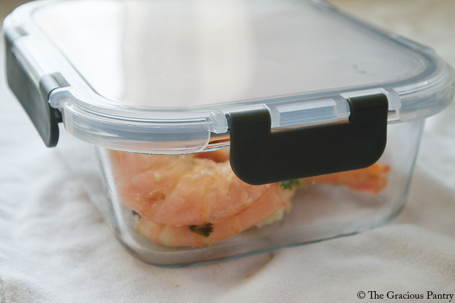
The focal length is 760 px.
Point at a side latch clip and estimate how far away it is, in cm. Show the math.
Location: (307, 143)
Edge pixels: (230, 155), (386, 130)
Span in pixels = sqrt((386 - 230)^2 + (155 - 130)^2) = 158 px
Actual span ≈ 5.5 cm
Distance from the camera = focal length * actual span / span in pixels = 760 * 5.5 / 158 = 26.5 cm
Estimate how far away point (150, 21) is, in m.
0.36
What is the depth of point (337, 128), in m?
0.27
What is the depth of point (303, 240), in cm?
30.2
